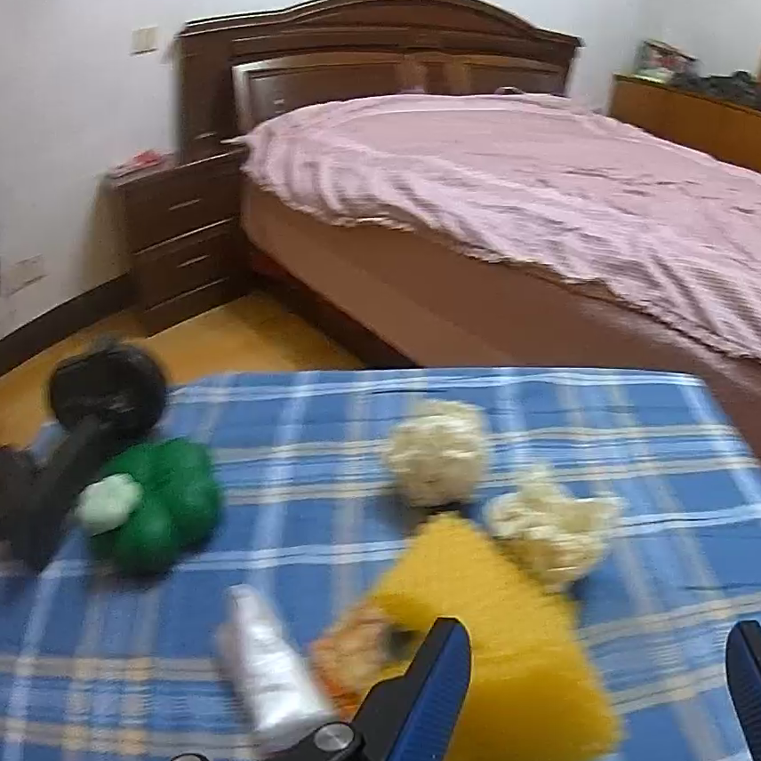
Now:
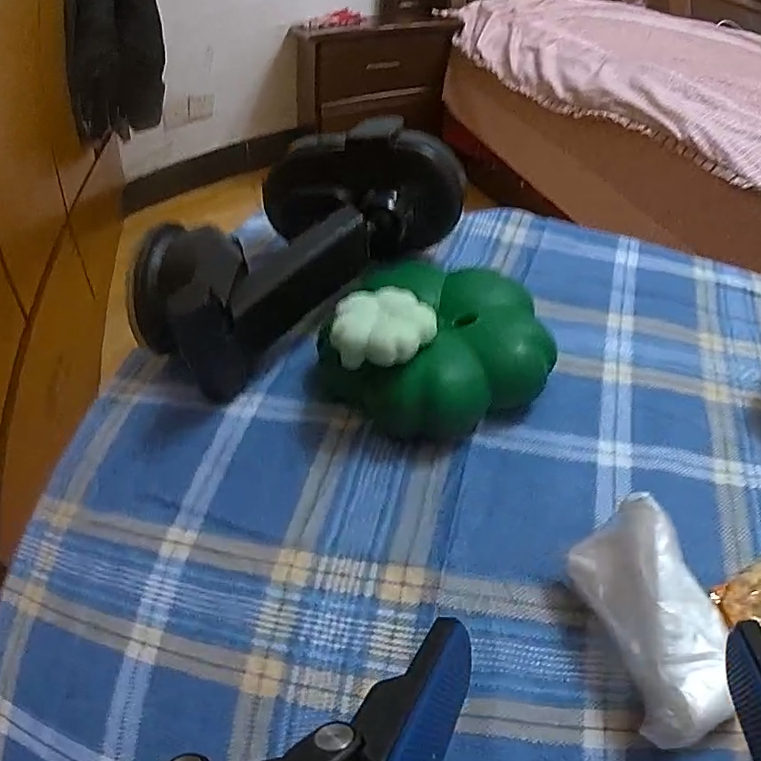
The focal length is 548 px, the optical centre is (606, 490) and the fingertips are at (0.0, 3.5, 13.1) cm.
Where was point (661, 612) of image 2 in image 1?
[245, 662]
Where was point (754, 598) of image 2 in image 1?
[334, 644]
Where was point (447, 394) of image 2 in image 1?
[149, 541]
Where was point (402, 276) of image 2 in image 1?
[126, 459]
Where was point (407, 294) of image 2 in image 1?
[122, 476]
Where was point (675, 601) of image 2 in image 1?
[255, 654]
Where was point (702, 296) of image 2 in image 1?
[356, 408]
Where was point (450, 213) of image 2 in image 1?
[157, 402]
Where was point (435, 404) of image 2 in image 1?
[142, 550]
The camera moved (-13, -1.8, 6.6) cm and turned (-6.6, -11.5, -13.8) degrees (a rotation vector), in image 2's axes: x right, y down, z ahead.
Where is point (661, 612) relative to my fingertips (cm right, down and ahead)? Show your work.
Same point in image 1: (245, 662)
Lens distortion: too large to triangulate
Depth ~ 14.5 cm
Right of the camera = (x - centre x) * depth / focal length = (661 - 606) * 14.5 / 548 = 1.5 cm
Down from the camera = (y - centre y) * depth / focal length = (612 - 490) * 14.5 / 548 = 3.2 cm
Offset = (right, down, depth) - fingertips = (1.5, 3.2, 14.5) - (0.0, 3.5, 13.1) = (1.5, -0.3, 1.4) cm
Is that point where the fingertips would close? maybe
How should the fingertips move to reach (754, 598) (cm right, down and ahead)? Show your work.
Same point in image 1: (334, 644)
Lens distortion: too large to triangulate
Depth ~ 16.7 cm
Right of the camera ~ 4.7 cm
Down from the camera ~ 3.4 cm
Offset = (right, down, depth) - fingertips = (4.7, 3.4, 16.7) - (0.0, 3.5, 13.1) = (4.7, -0.1, 3.6) cm
Is that point where the fingertips would close? no
